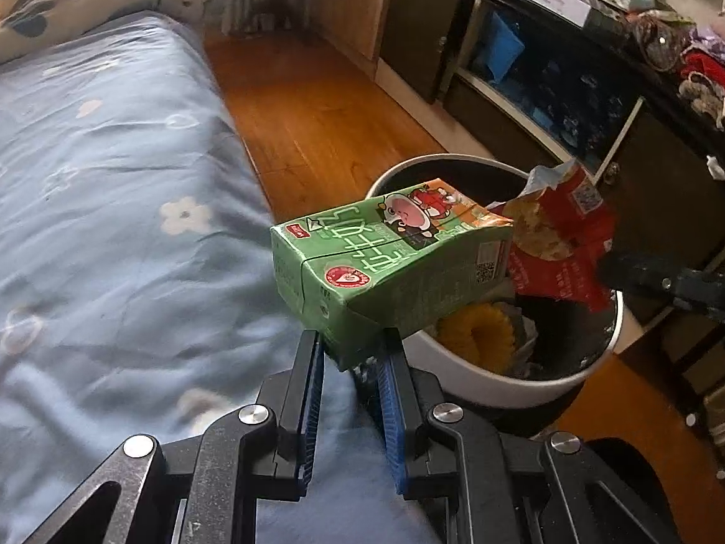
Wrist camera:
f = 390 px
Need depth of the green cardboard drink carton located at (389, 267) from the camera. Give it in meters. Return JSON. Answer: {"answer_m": 0.12}
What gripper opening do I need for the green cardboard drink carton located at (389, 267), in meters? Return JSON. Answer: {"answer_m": 0.05}
